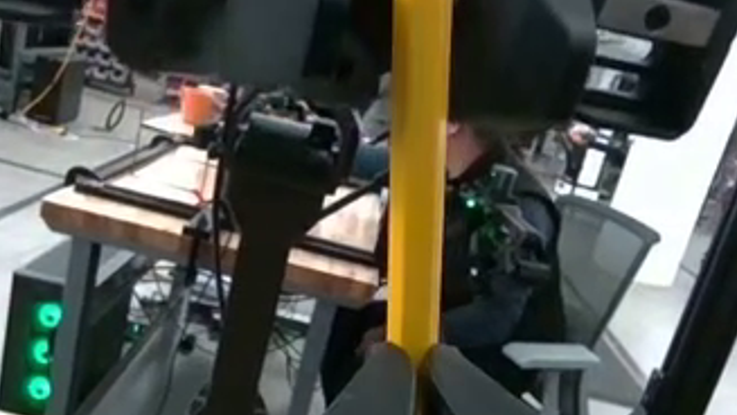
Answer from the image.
In three-dimensional space, how far apart are the yellow pencil @ (420, 93) and the surface at (41, 296) (metres)? Use a full sentence.
The Euclidean distance from the yellow pencil @ (420, 93) to the surface at (41, 296) measures 2.27 m.

what's the real distance the surface at (460, 361) to the surface at (136, 289)
Measure in metres. Use a full sentence.
The distance from the surface at (460, 361) to the surface at (136, 289) is 2.71 m.

So how much further back is the surface at (194, 325) than the yellow pencil @ (420, 93), then (metres)? Use a full sentence.
The distance from the camera to the surface at (194, 325) exceeds that to the yellow pencil @ (420, 93) by 2.69 m.

